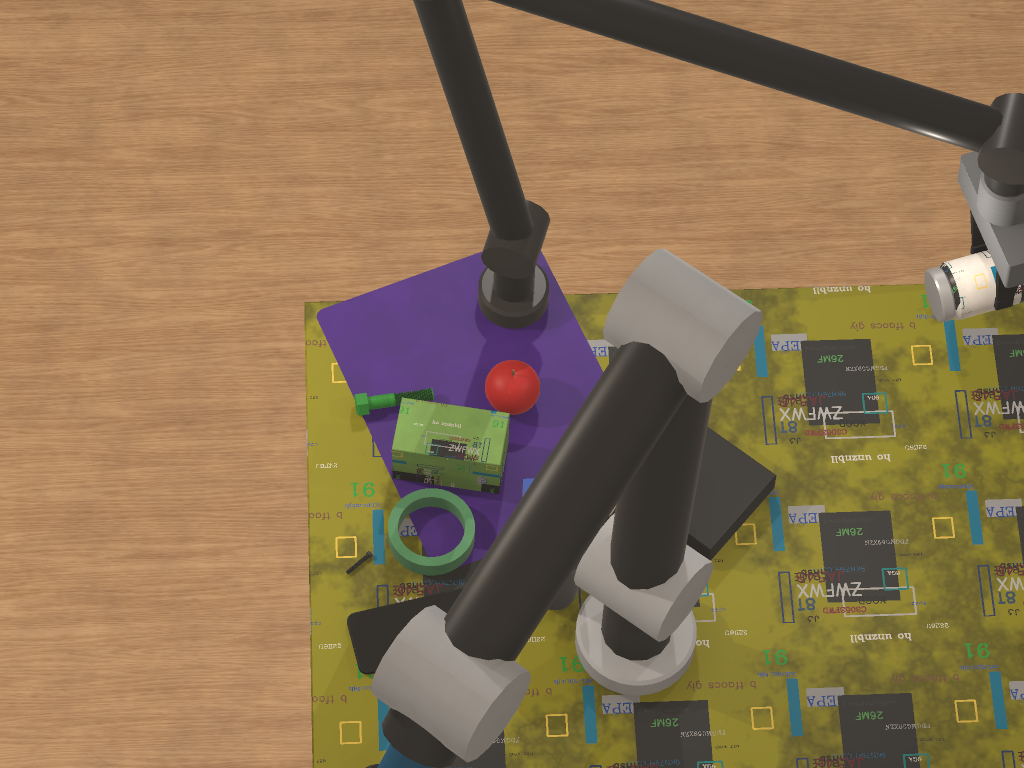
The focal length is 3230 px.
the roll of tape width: 0.10 meters
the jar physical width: 0.08 meters
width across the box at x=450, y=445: 0.13 meters
